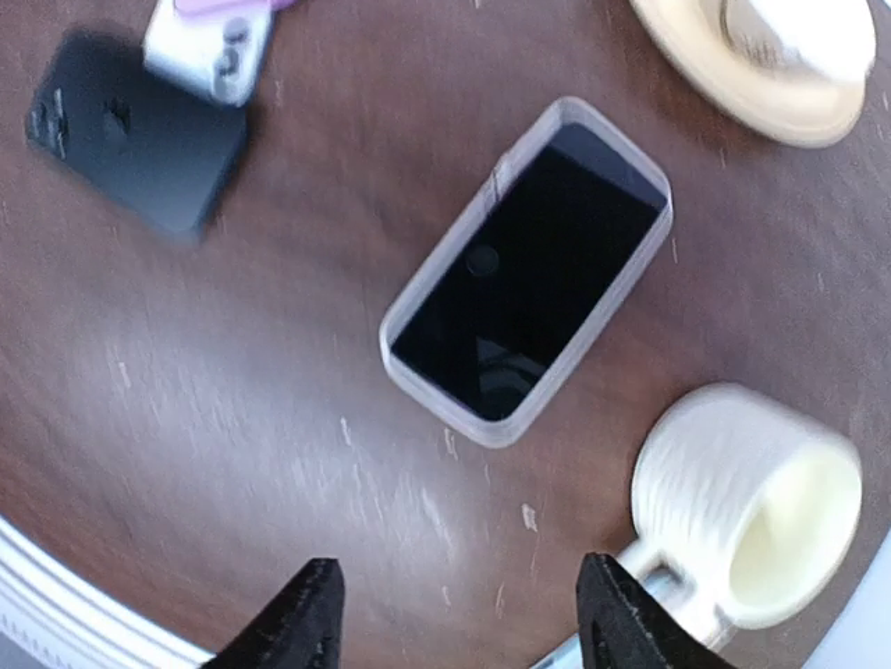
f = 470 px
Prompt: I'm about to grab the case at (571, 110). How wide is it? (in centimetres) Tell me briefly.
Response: It's about 8.5 cm across.

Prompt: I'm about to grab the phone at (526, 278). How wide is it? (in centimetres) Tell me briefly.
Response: It's about 8.3 cm across.

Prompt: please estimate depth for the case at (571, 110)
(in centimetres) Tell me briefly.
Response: It's about 21.1 cm away.

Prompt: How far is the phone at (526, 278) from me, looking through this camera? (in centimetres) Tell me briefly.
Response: The phone at (526, 278) sits about 20.9 cm away.

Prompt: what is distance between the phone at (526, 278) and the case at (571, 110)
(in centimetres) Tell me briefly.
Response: approx 8.9 cm

